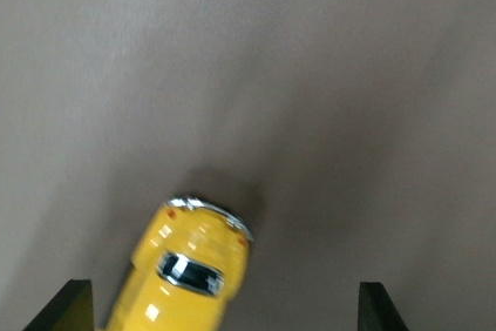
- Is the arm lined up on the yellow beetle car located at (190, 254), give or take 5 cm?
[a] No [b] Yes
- [b]
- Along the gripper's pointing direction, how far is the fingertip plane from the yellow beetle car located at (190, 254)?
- 0.8 cm
